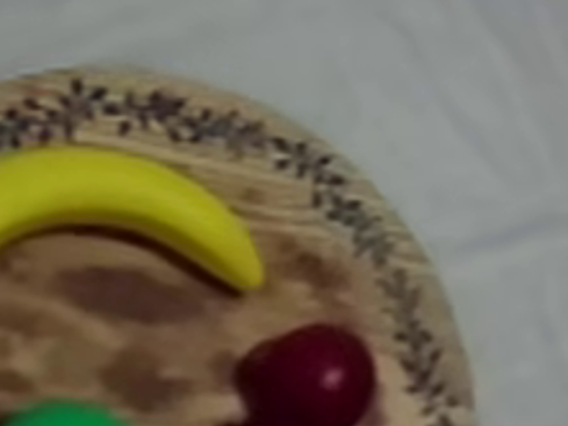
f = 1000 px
Of the spot at pixel (150,178) and the spot at pixel (507,75), the more remote from the camera is the spot at pixel (507,75).
The camera is separated from the spot at pixel (214,65) by 19.9 inches.
Comparing the spot at pixel (289,368) with the spot at pixel (489,337), the nearer to the camera is the spot at pixel (289,368).
The z-distance from the camera to the spot at pixel (176,275) is 17.9 inches.
The distance from the camera to the spot at pixel (158,270) comes out to 17.8 inches.
Measured point to point, the spot at pixel (176,275) and the spot at pixel (214,65) are 4.6 inches apart.
From the spot at pixel (150,178) to the spot at pixel (489,337) it is 7.8 inches.
